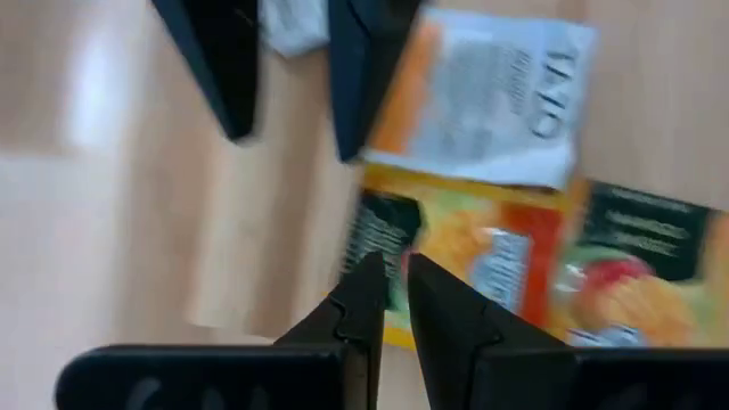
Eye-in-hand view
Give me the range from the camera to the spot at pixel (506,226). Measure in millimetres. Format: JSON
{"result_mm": 138}
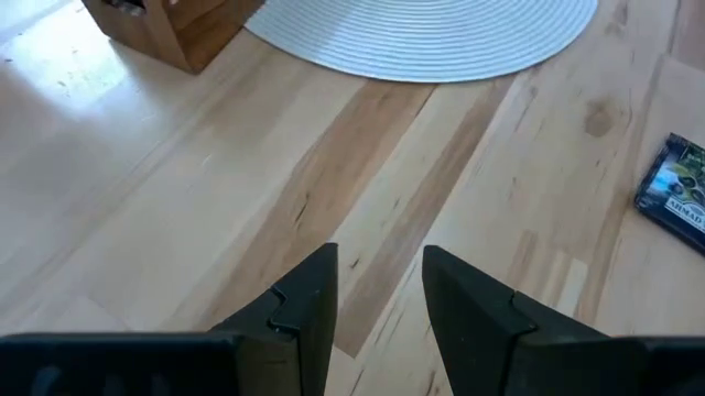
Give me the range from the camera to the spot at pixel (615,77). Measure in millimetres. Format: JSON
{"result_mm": 268}
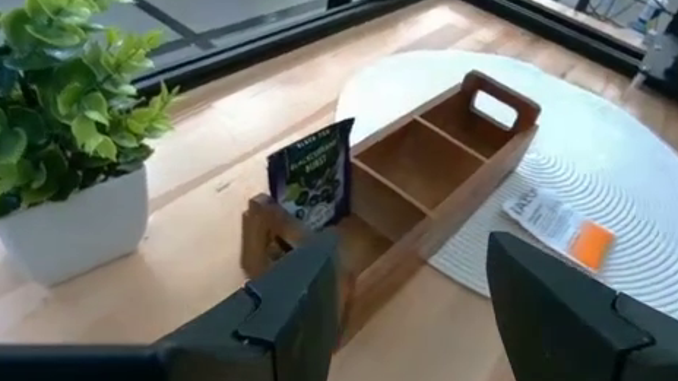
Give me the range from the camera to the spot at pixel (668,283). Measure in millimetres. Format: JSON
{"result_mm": 336}
